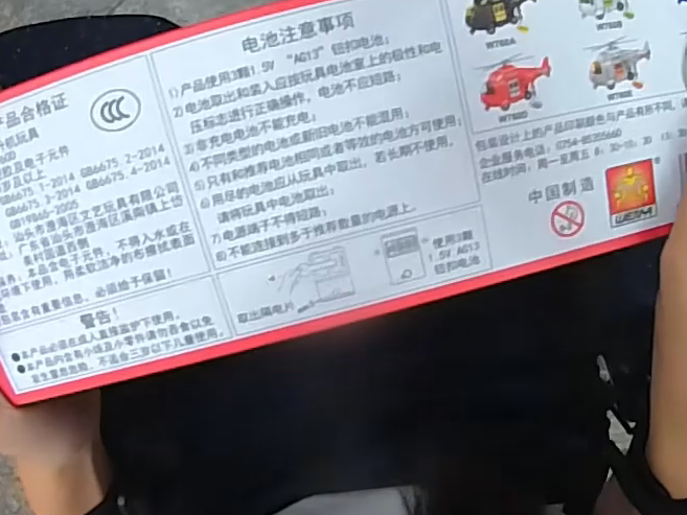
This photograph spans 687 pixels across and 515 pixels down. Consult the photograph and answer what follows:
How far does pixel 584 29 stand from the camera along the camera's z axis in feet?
0.57

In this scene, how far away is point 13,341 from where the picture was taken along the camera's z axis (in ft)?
0.62

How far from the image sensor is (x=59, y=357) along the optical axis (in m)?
0.19

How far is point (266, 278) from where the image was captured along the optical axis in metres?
0.19

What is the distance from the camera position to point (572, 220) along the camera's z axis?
0.635 ft

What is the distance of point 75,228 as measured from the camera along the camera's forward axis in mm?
180

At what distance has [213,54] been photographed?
169mm

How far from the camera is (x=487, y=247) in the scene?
0.19 m
